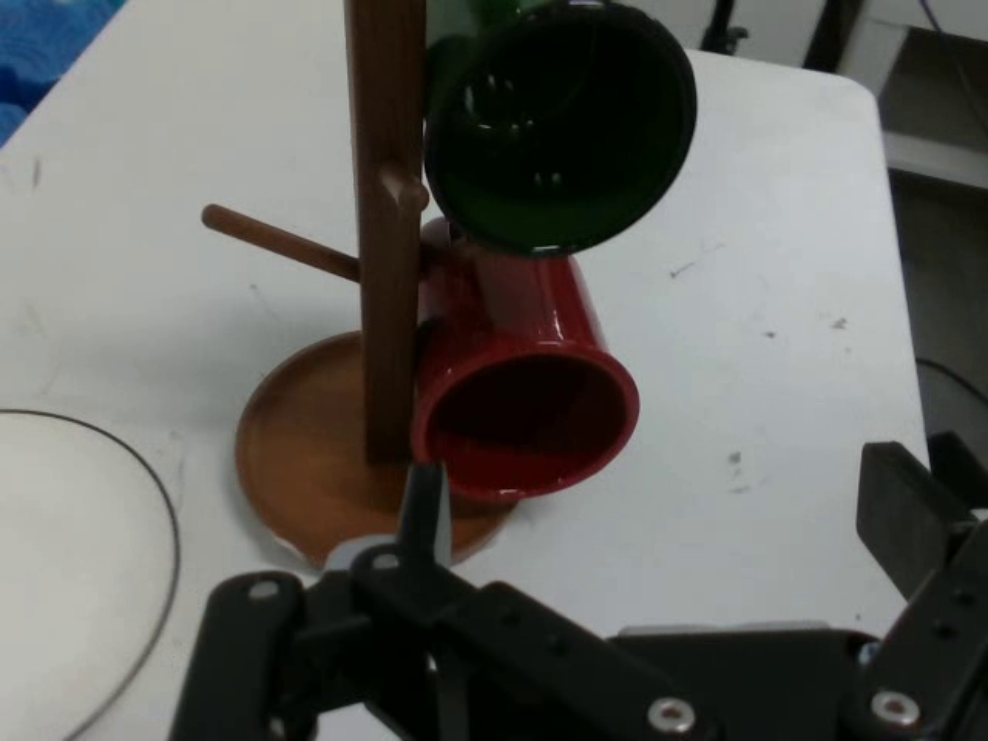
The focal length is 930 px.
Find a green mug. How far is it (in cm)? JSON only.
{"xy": [561, 101], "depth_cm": 36.0}
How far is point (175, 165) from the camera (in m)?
0.590
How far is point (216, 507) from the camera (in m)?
0.440
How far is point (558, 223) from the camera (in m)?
0.324
